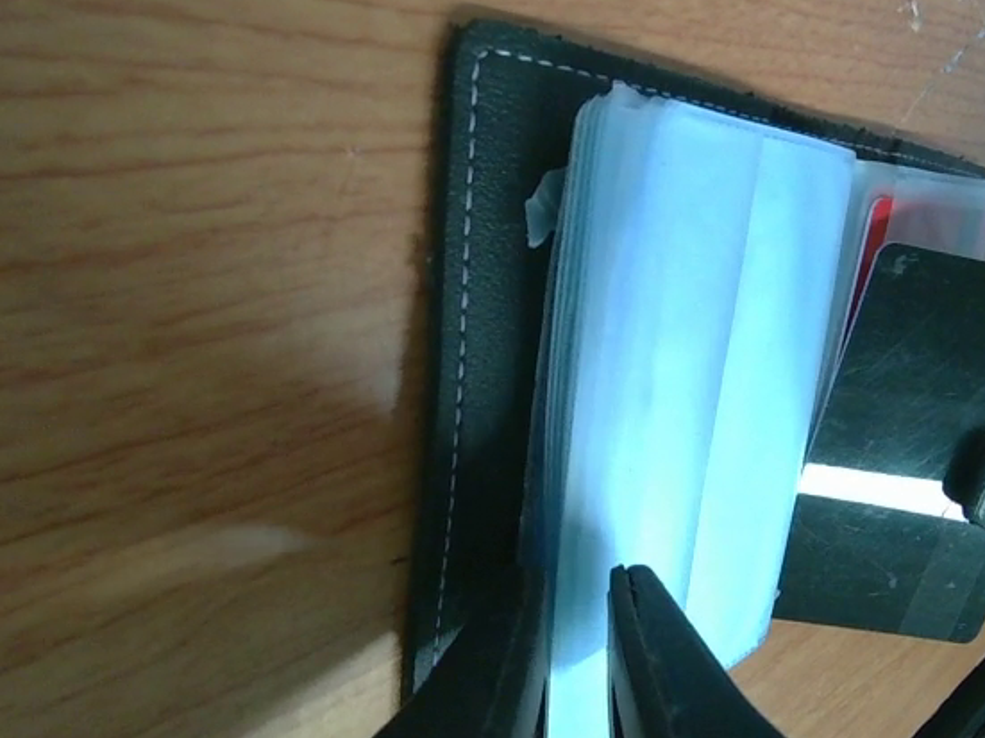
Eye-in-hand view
Query: Is the card holder at (519,83) less than 40 millimetres from the gripper's fingertips?
Result: no
